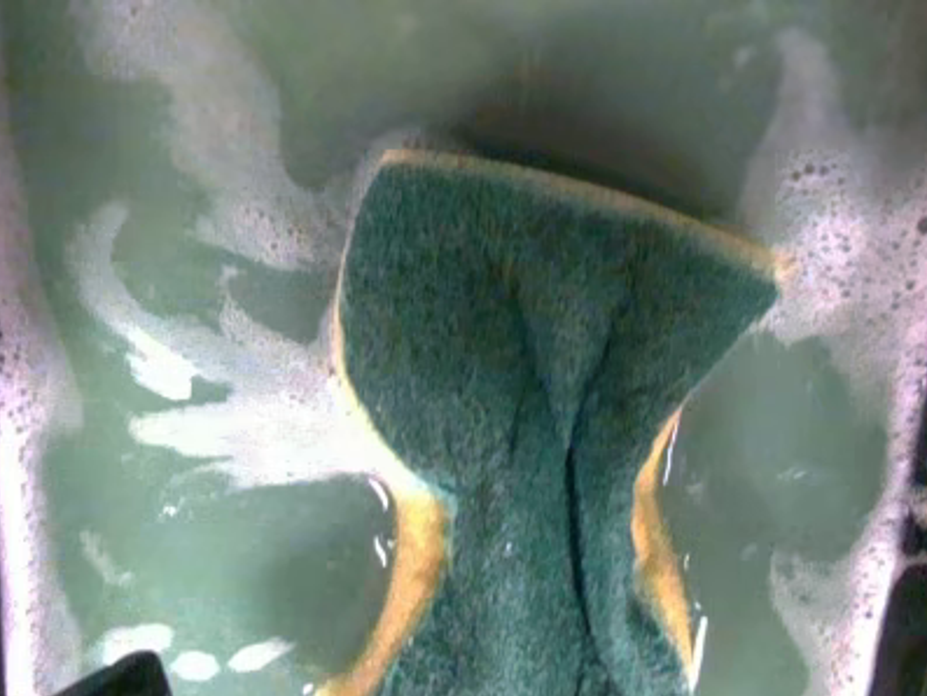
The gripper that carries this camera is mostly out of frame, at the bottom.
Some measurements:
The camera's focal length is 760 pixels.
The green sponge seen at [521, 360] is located 0.05 meters from the end effector's fingertips.
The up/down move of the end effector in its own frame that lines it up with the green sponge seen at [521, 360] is 0.03 meters up.
